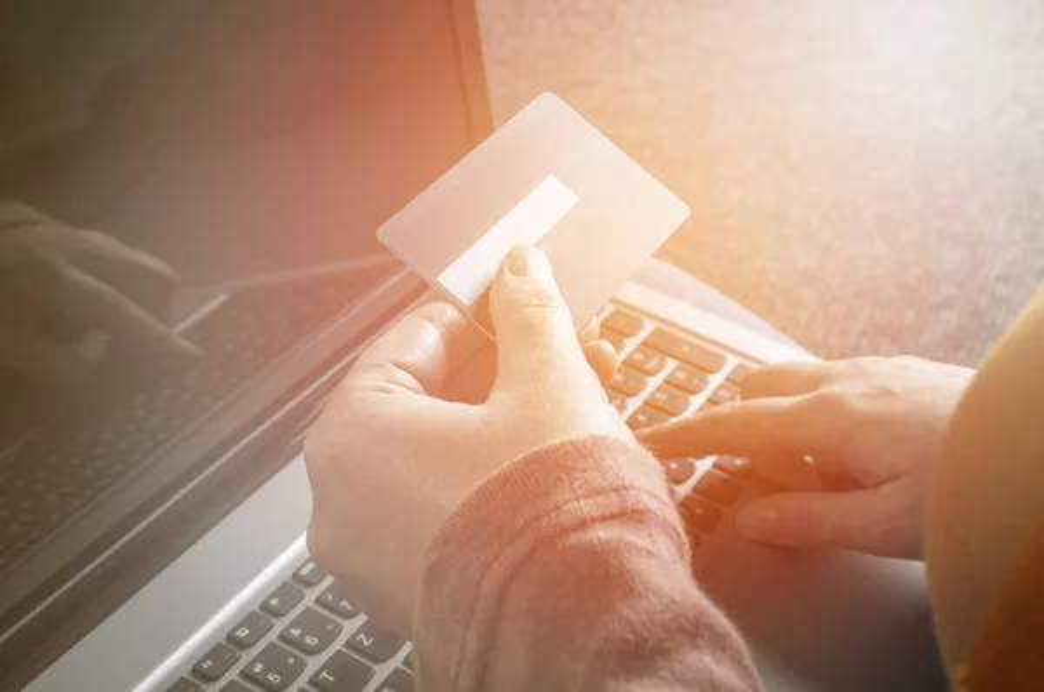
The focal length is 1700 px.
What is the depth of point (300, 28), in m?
0.519
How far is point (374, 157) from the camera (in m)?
0.553
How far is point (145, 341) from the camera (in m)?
0.503
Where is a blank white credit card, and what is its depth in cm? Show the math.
Location: (538, 209)
Edges: (378, 237), (674, 195)
Size in the image = sqrt((674 - 378)^2 + (237 - 195)^2) = 299 px
Physical size ≈ 9.2 cm
Distance from the camera = focal length * physical size / size in the image = 1700 * 9.2 / 299 = 52.3 cm
